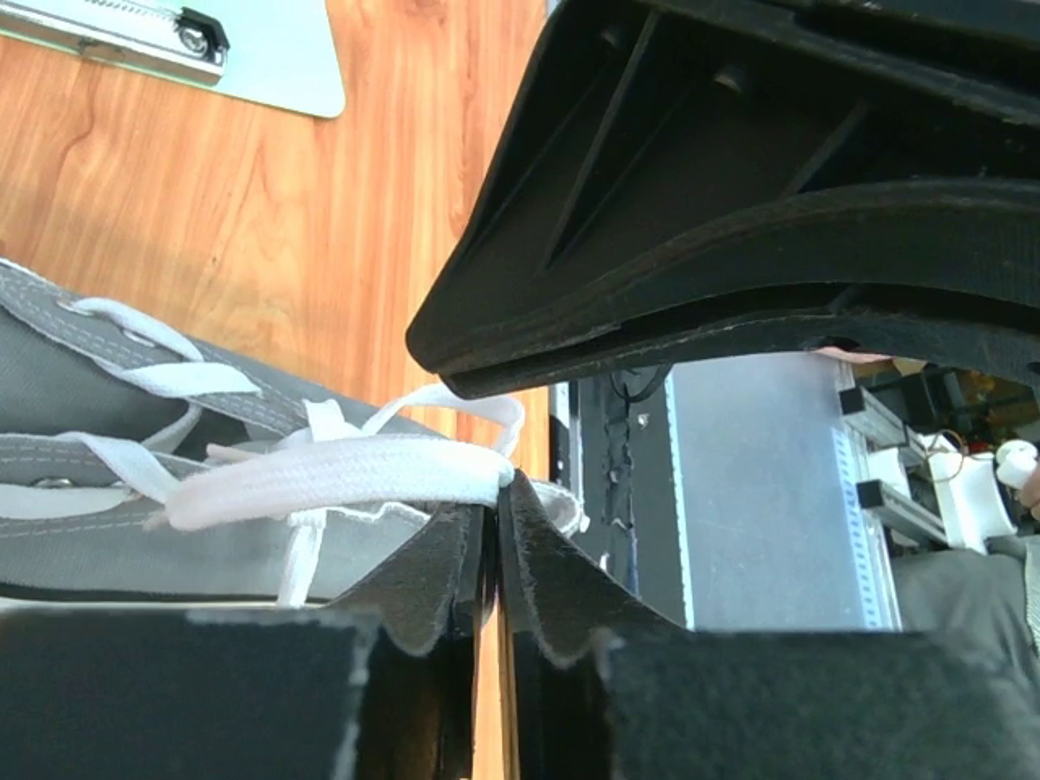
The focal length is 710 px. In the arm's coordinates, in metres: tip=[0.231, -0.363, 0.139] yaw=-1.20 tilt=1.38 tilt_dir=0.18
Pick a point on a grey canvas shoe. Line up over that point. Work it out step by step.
Grey canvas shoe: pixel (57, 455)
Going straight down, the gripper lands at: (491, 478)
Offset right in the image ≈ -0.065 m
Offset up in the image ≈ 0.008 m
Image right, in the arm's axes = (cos(yaw), sin(yaw)) = (cos(-1.20), sin(-1.20)) = (0.362, -0.932)
Image up, in the arm's axes = (-sin(yaw), cos(yaw)) = (0.932, 0.362)
Move = offset right × image right + offset up × image up = -0.065 × (0.362, -0.932) + 0.008 × (0.932, 0.362) = (-0.016, 0.063) m
Target = tip + move = (0.231, -0.363) + (-0.016, 0.063) = (0.215, -0.300) m
Length of the move = √((-0.016)² + 0.063²) = 0.065 m
Lined up before moving (within 0.02 m)? 0.065 ≥ 0.02, so no
